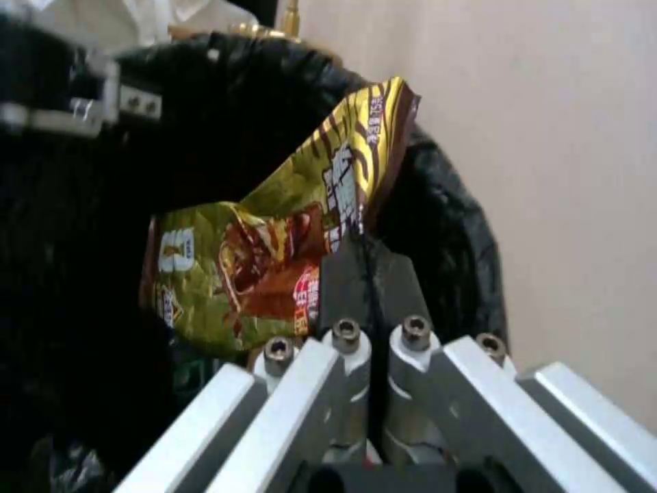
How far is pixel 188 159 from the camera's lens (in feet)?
0.809

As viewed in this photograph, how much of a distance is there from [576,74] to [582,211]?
7.78 inches

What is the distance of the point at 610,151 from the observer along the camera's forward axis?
615 millimetres

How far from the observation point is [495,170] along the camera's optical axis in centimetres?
72.5

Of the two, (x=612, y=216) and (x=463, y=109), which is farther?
(x=463, y=109)

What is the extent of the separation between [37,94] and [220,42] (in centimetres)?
11.3

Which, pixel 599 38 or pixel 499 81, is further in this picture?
pixel 499 81

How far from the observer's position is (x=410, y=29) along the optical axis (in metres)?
0.804

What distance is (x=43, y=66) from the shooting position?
0.147 meters

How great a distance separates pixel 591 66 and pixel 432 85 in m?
0.300

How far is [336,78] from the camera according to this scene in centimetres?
24.3

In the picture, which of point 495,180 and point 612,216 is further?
point 495,180

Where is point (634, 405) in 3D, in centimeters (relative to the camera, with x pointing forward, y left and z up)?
(62.7, -57.2, -22.3)

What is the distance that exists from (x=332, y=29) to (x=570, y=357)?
829 millimetres

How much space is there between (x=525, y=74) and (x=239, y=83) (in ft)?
2.180

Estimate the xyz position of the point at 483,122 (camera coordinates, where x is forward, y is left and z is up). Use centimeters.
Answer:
(73.1, -33.7, 20.7)

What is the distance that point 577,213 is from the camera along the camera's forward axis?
0.650m

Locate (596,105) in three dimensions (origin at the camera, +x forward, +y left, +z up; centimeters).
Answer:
(62.0, -49.7, 19.9)

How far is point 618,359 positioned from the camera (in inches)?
25.02

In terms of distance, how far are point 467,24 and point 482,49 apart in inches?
2.19

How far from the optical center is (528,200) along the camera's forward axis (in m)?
0.695
